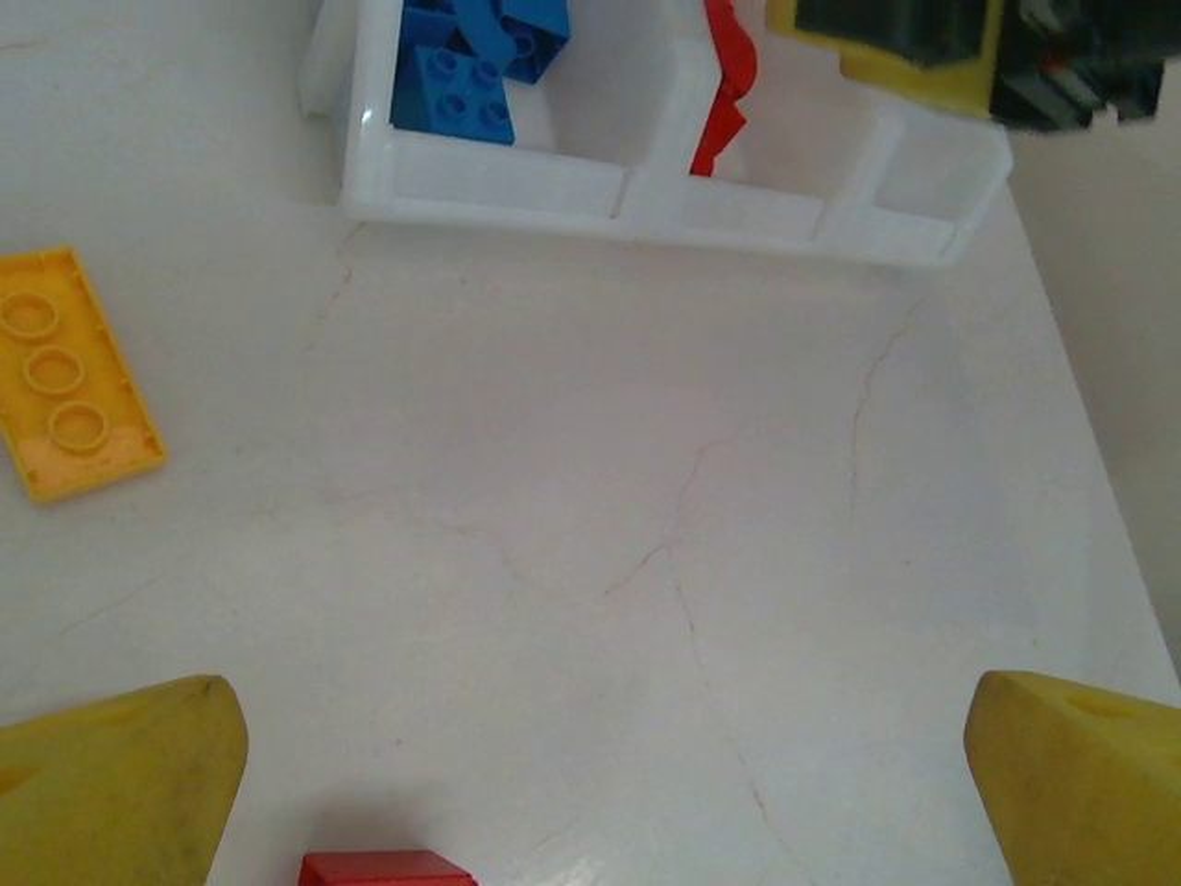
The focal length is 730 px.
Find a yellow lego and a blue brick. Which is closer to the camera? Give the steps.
Yellow lego: at (80, 432), depth ≈ 19.0 cm
Blue brick: at (449, 93), depth ≈ 23.9 cm
Comparison: 19.0 < 23.9
Answer: yellow lego
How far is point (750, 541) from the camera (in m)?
0.33
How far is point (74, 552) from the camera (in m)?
0.19
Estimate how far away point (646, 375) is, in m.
0.32
